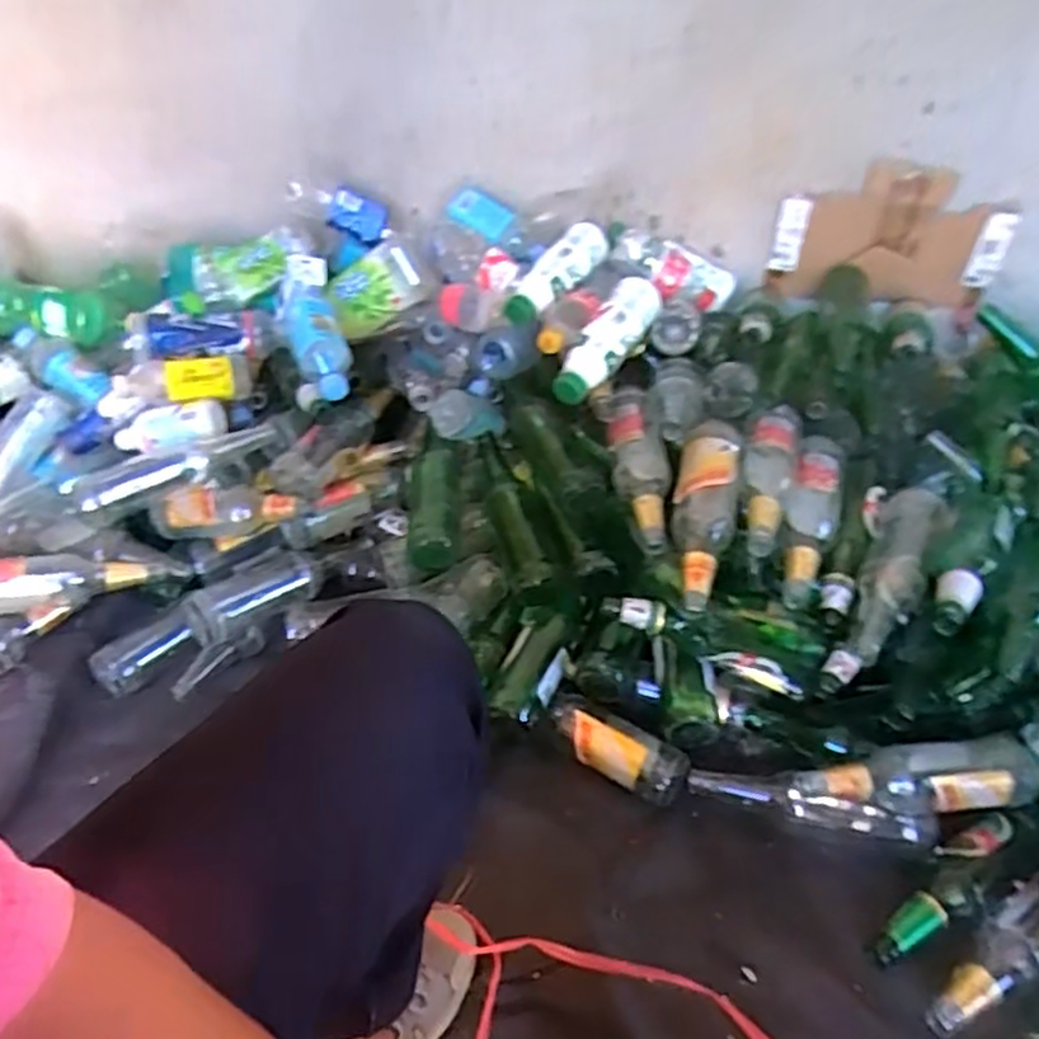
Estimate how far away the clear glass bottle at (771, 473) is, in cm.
97.2
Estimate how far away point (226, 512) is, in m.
1.051
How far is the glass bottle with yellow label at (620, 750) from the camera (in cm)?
96.5
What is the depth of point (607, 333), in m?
1.008
